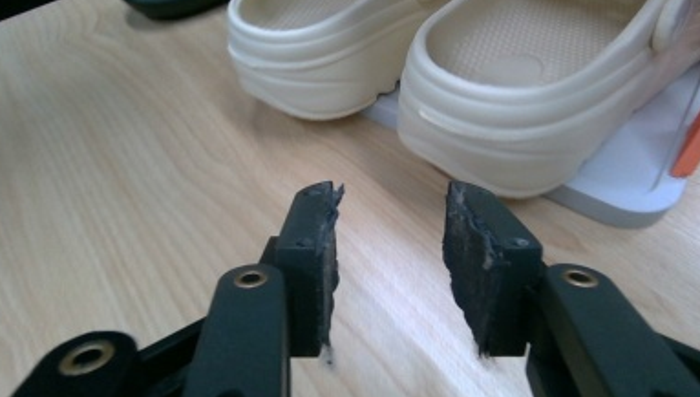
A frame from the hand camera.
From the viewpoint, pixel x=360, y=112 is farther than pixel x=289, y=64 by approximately 5.2 centimeters.
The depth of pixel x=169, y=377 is 6.5 centimeters.
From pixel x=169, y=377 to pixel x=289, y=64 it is 14.7 centimeters.
